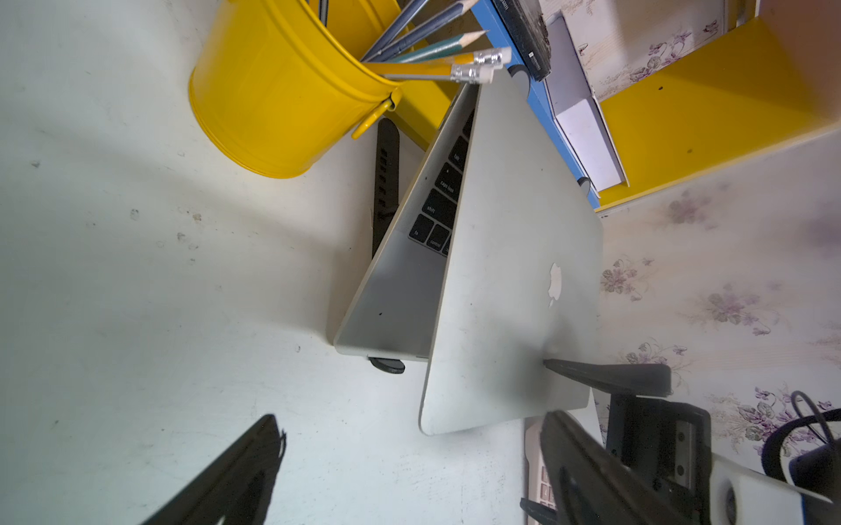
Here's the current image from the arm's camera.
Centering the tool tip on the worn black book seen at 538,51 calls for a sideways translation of 124 millimeters to the right.
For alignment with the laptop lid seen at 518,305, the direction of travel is right.
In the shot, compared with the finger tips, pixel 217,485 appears lower.
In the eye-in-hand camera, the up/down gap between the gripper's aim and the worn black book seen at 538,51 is 129 millimeters up.
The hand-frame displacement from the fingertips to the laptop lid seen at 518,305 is 73 millimeters to the right, 34 millimeters down and 111 millimeters forward.
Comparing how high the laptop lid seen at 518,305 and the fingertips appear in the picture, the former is higher.
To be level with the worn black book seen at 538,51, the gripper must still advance 290 millimeters.
